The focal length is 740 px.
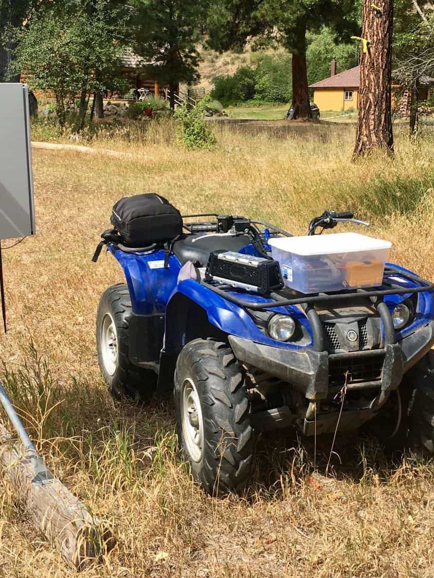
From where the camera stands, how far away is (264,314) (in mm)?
3265

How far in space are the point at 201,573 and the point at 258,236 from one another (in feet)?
5.73

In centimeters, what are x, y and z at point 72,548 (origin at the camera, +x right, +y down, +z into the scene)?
(-57, 101, 295)

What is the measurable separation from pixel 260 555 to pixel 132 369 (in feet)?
4.94

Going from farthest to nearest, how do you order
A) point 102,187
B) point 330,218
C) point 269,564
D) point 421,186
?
point 102,187, point 421,186, point 330,218, point 269,564

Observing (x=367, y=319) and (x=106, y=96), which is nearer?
(x=367, y=319)

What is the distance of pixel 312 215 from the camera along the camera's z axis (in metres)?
9.05

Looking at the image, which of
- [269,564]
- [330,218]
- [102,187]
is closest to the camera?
[269,564]

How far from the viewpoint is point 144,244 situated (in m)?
4.29

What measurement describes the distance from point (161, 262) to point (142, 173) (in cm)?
1122

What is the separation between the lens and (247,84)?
212ft

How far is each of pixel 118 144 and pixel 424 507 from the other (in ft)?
56.6

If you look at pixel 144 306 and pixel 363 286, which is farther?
pixel 144 306

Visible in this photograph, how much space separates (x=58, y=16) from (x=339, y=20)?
47.5ft

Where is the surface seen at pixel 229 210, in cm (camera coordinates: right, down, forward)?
(17, -107, 1010)

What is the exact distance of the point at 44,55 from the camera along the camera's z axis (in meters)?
22.1

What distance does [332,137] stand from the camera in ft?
71.3

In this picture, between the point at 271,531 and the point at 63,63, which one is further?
the point at 63,63

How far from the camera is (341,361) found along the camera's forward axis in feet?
10.5

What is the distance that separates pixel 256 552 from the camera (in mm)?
3247

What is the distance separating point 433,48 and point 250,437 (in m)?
20.6

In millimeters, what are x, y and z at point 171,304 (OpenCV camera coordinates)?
(-243, 82, 3942)

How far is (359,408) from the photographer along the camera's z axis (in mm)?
3323
